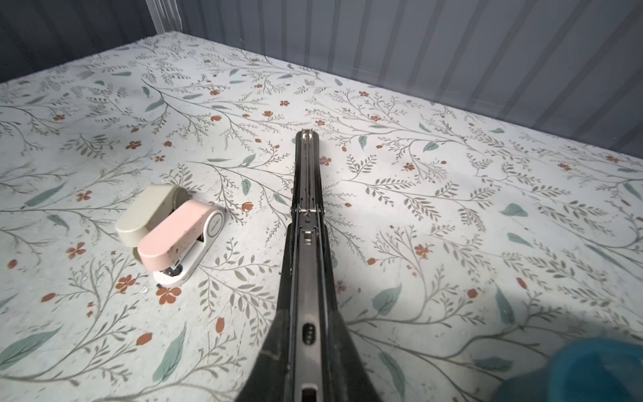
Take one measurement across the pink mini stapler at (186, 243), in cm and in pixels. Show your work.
Actual span ≈ 4.2 cm
Opposite edges: (165, 219), (201, 260)
Apparent span = sqrt((201 - 165)^2 + (260 - 219)^2) = 55 px
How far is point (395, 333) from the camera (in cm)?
16.6
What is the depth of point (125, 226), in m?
0.161
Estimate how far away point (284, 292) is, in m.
0.093
